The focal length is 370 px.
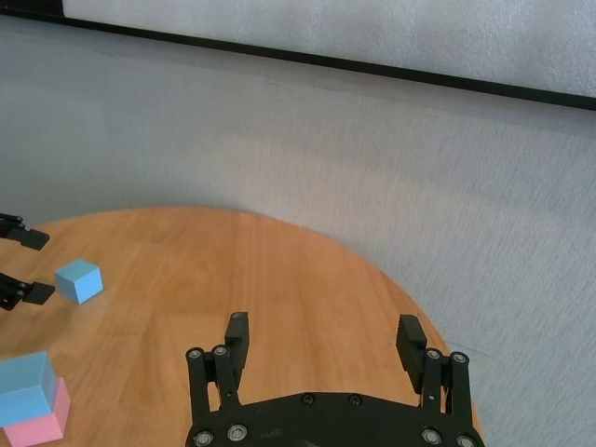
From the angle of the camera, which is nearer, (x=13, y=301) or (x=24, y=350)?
(x=13, y=301)

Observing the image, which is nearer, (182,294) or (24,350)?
(24,350)

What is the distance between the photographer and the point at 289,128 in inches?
20.48

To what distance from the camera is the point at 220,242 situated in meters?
0.516

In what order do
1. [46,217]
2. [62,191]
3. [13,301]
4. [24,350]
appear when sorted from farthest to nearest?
[46,217]
[62,191]
[24,350]
[13,301]

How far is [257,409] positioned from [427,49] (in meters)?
0.407

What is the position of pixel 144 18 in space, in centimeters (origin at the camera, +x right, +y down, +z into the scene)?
(-20.8, -28.1, 49.3)

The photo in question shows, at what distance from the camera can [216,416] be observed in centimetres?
10.1

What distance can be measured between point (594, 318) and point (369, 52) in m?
0.426

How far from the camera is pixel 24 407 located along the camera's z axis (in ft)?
0.774

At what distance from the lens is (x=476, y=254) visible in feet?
1.584

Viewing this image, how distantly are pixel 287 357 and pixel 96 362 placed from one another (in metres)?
0.171

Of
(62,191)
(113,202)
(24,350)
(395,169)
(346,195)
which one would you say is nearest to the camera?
(24,350)

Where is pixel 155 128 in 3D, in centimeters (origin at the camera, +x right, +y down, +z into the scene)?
(-24.2, -16.5, 61.9)

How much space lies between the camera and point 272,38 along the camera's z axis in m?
0.450

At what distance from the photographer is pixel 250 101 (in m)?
0.527

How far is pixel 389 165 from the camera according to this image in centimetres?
48.2

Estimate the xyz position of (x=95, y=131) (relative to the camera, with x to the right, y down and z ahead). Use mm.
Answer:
(-377, -175, 678)

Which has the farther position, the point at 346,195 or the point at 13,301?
the point at 346,195

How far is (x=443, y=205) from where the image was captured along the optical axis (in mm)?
474

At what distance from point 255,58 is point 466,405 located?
486 millimetres

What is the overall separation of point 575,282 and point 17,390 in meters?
0.562

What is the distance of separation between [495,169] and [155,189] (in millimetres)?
557
